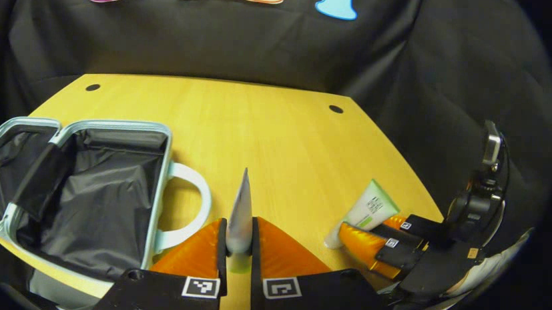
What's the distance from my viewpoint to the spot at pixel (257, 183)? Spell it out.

Thirty-nine centimetres.

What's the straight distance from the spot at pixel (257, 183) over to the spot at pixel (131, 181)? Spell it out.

Twenty-two centimetres.

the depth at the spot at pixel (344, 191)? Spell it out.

Forty-three centimetres.

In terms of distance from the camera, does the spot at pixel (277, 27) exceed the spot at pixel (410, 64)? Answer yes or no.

No.

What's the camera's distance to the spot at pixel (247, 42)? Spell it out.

Fifty-nine centimetres.

